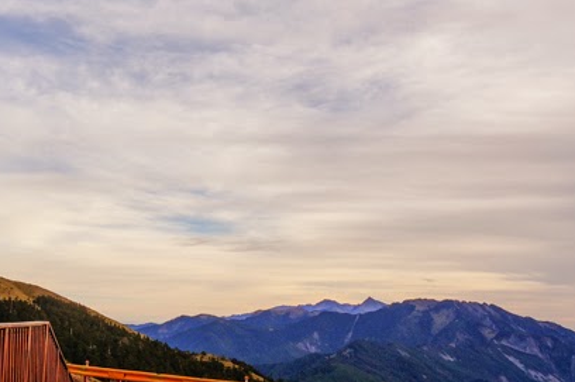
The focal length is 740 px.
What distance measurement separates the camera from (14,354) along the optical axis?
32.4 ft

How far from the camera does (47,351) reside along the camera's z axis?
41.9 ft

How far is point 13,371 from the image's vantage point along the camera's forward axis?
9.84 meters

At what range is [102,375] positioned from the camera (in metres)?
29.6

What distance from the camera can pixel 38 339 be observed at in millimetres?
11756
